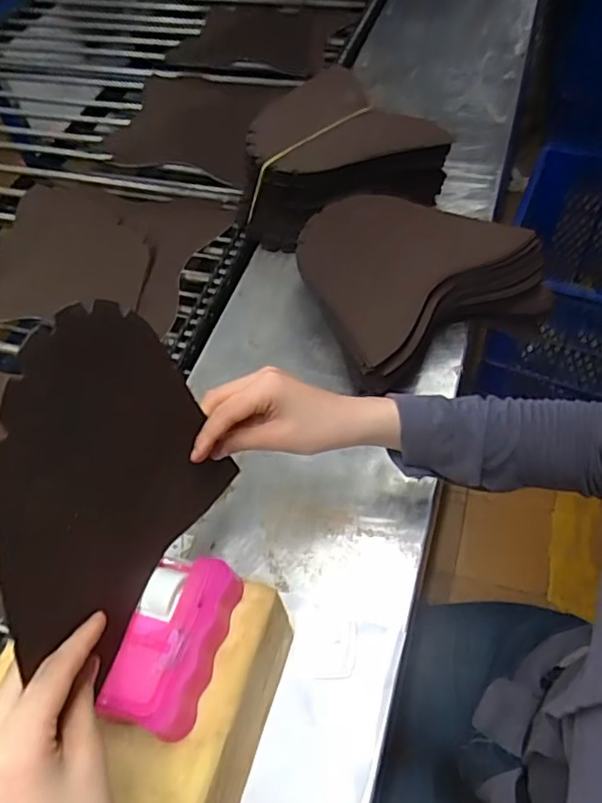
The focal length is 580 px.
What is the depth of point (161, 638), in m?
0.369
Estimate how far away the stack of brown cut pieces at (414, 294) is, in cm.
68.4
